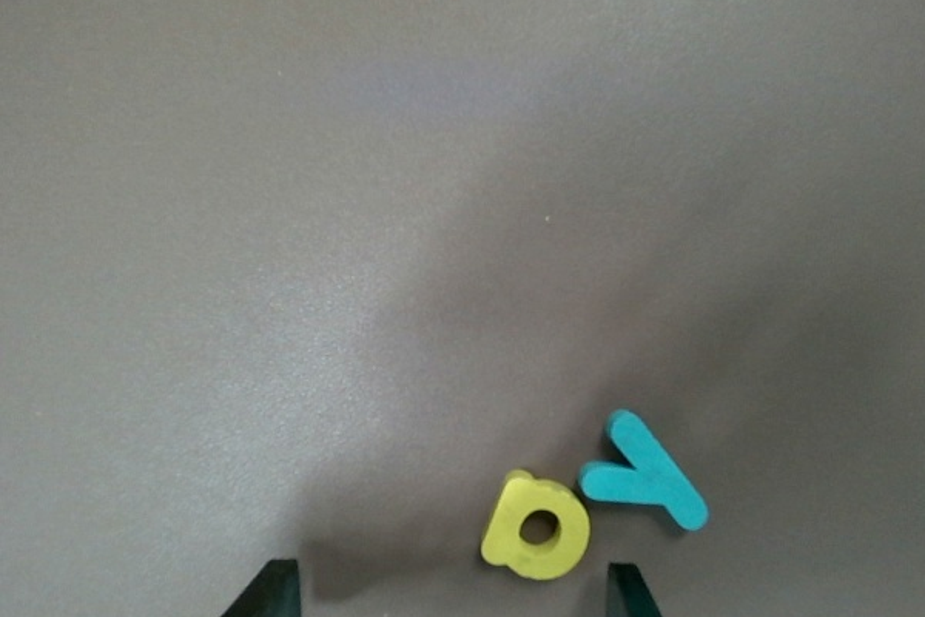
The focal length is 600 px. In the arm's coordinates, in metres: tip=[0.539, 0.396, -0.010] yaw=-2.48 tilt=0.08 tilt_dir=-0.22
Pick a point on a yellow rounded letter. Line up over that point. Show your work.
Yellow rounded letter: pixel (535, 528)
Where the gripper would land: (457, 582)
Gap right in the image ≈ 0.021 m
Gap up in the image ≈ 0.016 m
Image right, in the arm's axes = (cos(yaw), sin(yaw)) = (cos(-2.48), sin(-2.48)) = (-0.789, -0.614)
Image up, in the arm's axes = (-sin(yaw), cos(yaw)) = (0.614, -0.789)
Move = gap right × image right + gap up × image up = 0.021 × (-0.789, -0.614) + 0.016 × (0.614, -0.789) = (-0.007, -0.026) m
Goal = tip + move = (0.539, 0.396) + (-0.007, -0.026) = (0.532, 0.370) m
Distance to move = √((-0.007)² + (-0.026)²) = 0.027 m
Already lined up (within 0.02 m)? 0.027 ≥ 0.02, so no
